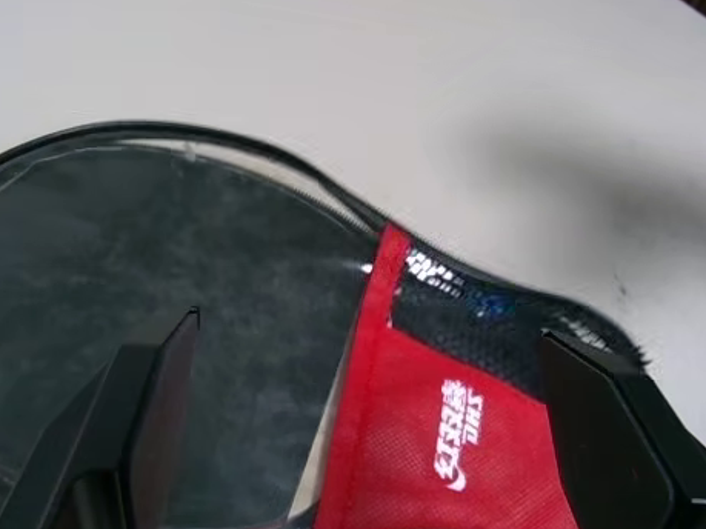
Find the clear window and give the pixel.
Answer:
(120, 299)

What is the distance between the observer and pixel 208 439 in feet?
0.528

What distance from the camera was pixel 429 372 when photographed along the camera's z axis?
0.192 m

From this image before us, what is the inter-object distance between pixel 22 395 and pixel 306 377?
7.8cm

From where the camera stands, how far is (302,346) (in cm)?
18.6

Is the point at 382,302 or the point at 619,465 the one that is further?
the point at 382,302

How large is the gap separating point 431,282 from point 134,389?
14.5 centimetres

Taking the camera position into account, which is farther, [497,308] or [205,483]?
[497,308]

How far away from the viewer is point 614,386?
9.9cm

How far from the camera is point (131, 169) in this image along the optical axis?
20.6 cm

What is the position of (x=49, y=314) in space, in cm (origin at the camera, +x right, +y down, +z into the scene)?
(-8.6, 1.4, 16.8)

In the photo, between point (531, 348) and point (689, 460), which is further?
point (531, 348)

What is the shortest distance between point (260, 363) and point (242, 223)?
0.053 meters

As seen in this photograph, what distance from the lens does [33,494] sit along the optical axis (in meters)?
0.069

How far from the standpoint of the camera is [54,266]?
177 millimetres

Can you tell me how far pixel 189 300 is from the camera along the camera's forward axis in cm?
18.4

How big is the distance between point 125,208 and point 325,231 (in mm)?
68

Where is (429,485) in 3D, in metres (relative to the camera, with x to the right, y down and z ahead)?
(0.022, 0.064, 0.172)
